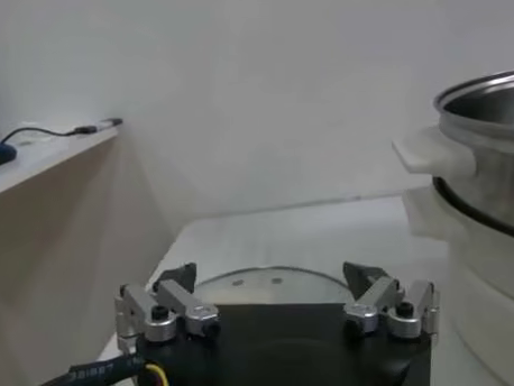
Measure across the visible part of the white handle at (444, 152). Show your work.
Real span ~ 5.6 cm
Endpoints: (396, 152), (471, 152)
Span in pixels = 471 - 396 = 75 px
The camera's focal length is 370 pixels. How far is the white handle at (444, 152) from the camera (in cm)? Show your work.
Depth = focal length * real span / span in pixels = 370 * 5.6 / 75 = 27.6 cm
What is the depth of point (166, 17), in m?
0.63
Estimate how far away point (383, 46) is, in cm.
58.5
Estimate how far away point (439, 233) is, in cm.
29.8
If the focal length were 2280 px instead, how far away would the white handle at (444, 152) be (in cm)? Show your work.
Depth = focal length * real span / span in pixels = 2280 * 5.6 / 75 = 170.2 cm
